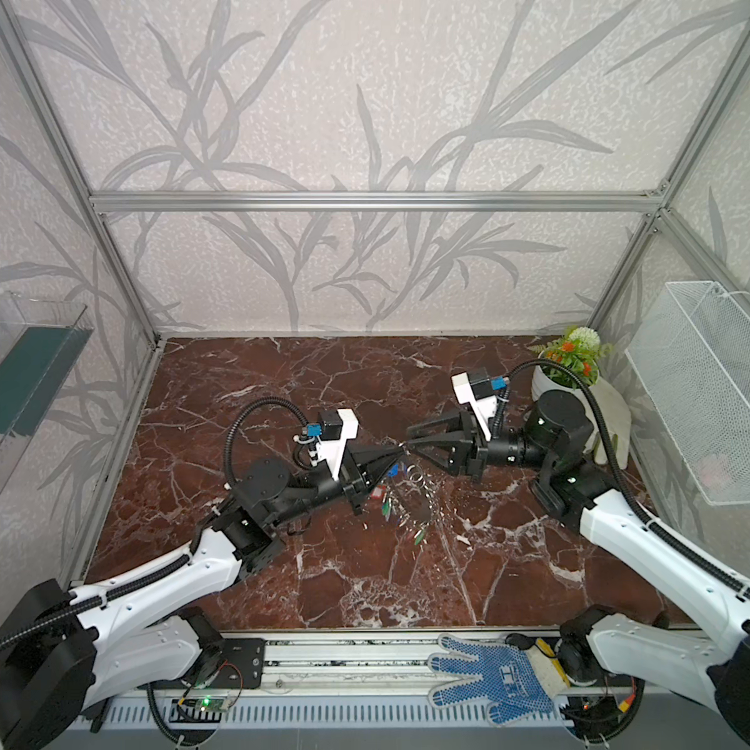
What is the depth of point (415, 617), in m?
0.801
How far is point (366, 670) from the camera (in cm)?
75.6
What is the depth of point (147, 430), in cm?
104.9
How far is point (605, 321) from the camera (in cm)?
121.3
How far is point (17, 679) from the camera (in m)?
0.424
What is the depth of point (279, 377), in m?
1.161
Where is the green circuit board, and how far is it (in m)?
(210, 702), 0.717 m
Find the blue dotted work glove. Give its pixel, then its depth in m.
(511, 684), 0.726 m
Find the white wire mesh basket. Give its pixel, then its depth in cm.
(738, 436), 78.8 cm
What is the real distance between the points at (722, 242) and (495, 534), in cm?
69.0
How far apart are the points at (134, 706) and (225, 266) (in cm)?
87.9
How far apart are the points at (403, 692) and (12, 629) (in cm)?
56.7
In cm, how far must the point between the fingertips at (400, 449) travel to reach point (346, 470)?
9.5
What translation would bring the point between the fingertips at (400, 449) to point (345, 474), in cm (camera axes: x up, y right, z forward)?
-2.5, -7.9, -5.0
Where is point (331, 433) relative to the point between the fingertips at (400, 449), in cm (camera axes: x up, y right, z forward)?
3.2, -9.6, -7.8
